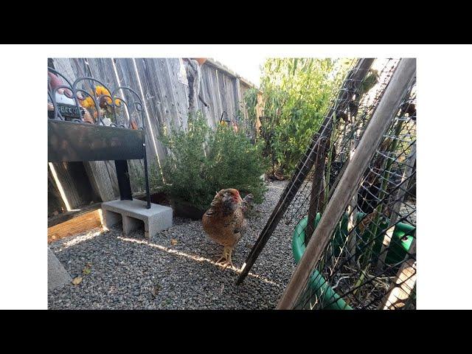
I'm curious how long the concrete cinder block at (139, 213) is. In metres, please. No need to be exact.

0.37 m

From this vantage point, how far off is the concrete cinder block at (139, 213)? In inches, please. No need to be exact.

49 in

